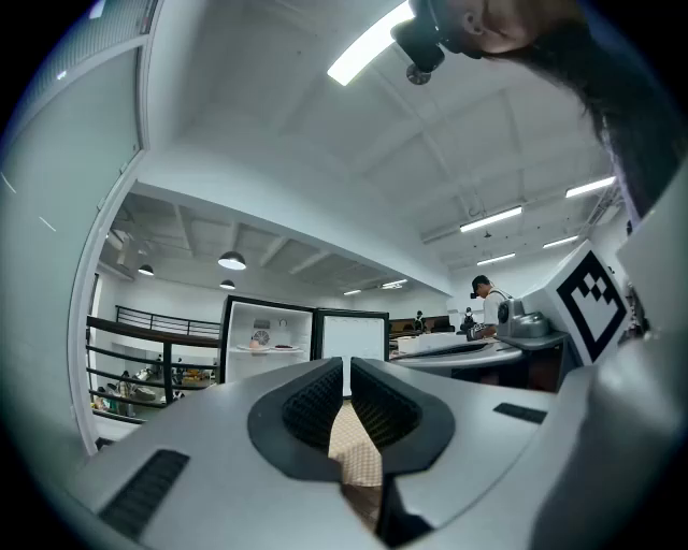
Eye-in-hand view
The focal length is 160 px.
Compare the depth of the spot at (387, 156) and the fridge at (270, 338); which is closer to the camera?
the fridge at (270, 338)
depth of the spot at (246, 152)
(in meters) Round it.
1.49m
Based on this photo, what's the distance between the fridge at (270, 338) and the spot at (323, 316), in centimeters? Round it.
34cm
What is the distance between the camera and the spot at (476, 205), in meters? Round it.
2.92m
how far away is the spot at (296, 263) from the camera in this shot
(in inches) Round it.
196in
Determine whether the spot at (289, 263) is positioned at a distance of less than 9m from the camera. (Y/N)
Y
